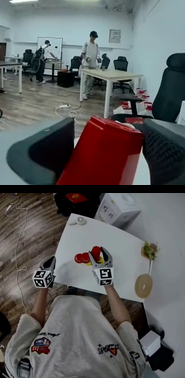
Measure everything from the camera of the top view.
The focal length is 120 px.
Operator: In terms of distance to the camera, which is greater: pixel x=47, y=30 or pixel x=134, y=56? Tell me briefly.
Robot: Pixel x=47, y=30, I'd say.
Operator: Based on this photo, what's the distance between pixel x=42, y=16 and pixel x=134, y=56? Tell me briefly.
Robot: Approximately 14.5 feet.
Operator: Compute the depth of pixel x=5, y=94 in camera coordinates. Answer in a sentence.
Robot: That's 8.9 feet.
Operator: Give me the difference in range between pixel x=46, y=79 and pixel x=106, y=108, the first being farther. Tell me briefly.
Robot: Approximately 8.2 feet.
